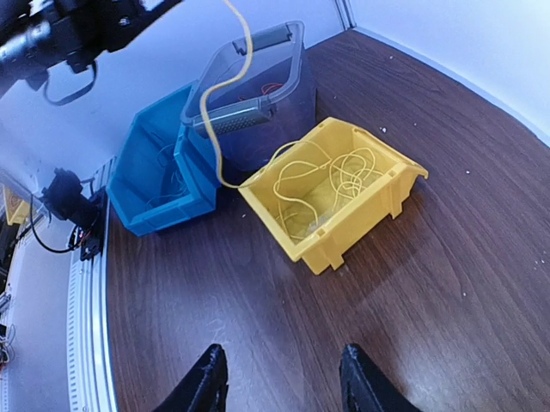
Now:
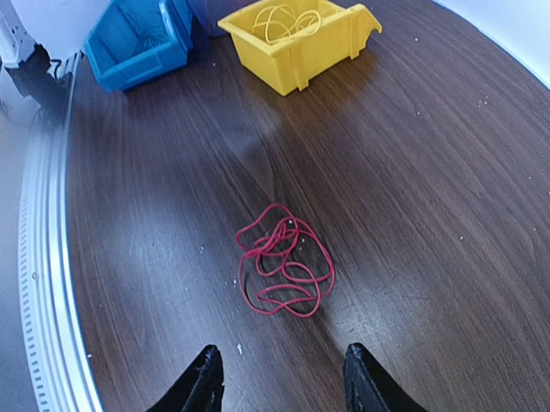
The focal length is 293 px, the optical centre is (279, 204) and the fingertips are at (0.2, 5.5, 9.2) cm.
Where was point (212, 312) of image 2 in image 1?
out of view
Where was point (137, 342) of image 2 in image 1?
out of view
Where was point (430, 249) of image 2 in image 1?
out of view
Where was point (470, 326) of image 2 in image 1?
out of view
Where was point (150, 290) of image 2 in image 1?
out of view
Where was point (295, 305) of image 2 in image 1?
out of view
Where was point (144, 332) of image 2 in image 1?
out of view
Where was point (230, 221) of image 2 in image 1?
out of view
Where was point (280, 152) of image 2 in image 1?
[311, 348]
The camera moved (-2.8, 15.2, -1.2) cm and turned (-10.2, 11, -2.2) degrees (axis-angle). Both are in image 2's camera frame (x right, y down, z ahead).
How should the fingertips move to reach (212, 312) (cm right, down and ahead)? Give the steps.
Match in image 1: out of view, so can't triangulate
Depth by eye ≈ 24.9 cm
Right of the camera ≈ -6.1 cm
Down from the camera ≈ 9.9 cm
From the fingertips = (right, down, depth) - fingertips = (-6.1, 9.9, 24.9) - (0.2, 5.5, 9.2) = (-6.3, 4.4, 15.7) cm
If I closed now, would that point be between the fingertips? no
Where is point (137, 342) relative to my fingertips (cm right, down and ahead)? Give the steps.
Match in image 1: out of view, so can't triangulate
Depth by eye ≈ 24.7 cm
Right of the camera ≈ -14.2 cm
Down from the camera ≈ 14.0 cm
From the fingertips = (right, down, depth) - fingertips = (-14.2, 14.0, 24.7) - (0.2, 5.5, 9.2) = (-14.4, 8.5, 15.5) cm
If I closed now, would that point be between the fingertips? no
